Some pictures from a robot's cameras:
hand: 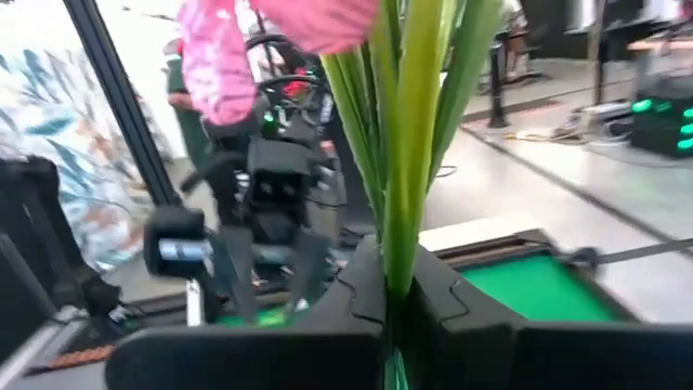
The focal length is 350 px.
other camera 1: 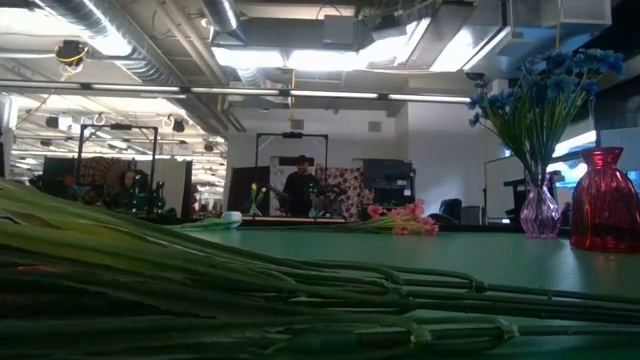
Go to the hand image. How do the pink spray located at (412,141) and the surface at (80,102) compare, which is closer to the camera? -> the pink spray located at (412,141)
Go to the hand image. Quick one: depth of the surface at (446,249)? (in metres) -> 0.80 m
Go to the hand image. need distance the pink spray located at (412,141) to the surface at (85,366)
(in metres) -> 2.58 m
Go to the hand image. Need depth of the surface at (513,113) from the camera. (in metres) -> 4.26 m
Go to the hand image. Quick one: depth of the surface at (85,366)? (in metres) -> 1.95 m
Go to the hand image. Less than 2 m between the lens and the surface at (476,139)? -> no
